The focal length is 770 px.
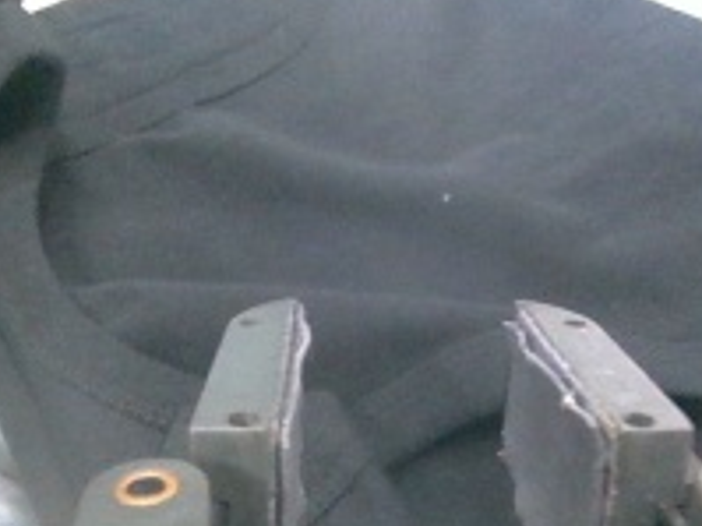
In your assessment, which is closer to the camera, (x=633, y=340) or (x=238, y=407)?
(x=238, y=407)

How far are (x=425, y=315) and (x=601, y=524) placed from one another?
119 mm

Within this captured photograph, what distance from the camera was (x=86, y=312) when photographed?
0.206 metres

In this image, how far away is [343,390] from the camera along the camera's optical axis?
18.2 cm

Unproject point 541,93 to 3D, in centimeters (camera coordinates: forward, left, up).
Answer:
(24.2, -5.9, 5.2)

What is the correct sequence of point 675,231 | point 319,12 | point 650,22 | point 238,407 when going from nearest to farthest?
point 238,407 < point 675,231 < point 650,22 < point 319,12

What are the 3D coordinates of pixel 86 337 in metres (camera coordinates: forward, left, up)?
(0.198, 0.069, -0.020)

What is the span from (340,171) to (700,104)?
107mm

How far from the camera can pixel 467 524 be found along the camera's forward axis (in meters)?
0.153

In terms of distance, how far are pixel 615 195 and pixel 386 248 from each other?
0.063 meters

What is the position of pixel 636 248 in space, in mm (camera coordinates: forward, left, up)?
(196, -72, 3)

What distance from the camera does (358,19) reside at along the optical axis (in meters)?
0.285

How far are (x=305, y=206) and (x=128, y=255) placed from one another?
55 mm

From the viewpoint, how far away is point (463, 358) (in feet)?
0.591

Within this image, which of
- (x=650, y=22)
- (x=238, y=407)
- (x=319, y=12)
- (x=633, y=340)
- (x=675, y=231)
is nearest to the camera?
(x=238, y=407)

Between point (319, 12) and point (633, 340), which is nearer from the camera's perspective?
point (633, 340)

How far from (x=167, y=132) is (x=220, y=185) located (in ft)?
0.109

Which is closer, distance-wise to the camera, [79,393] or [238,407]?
[238,407]

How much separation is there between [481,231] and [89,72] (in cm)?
16.7

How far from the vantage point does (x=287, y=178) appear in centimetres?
23.3

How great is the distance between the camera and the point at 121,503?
6.4 centimetres

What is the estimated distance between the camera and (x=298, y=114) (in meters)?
0.254

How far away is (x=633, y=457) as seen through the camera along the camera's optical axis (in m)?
0.069
